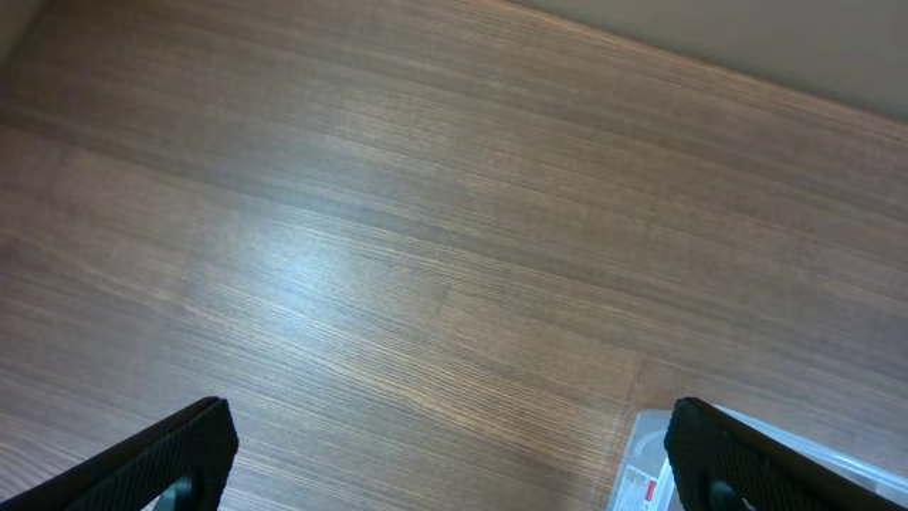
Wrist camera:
Measured along the approach axis, the fingertips are short of the white label located at [639, 484] by 16 centimetres.
Lining up the fingers on the white label located at [639, 484] means moving them 14 centimetres to the right and 23 centimetres down.
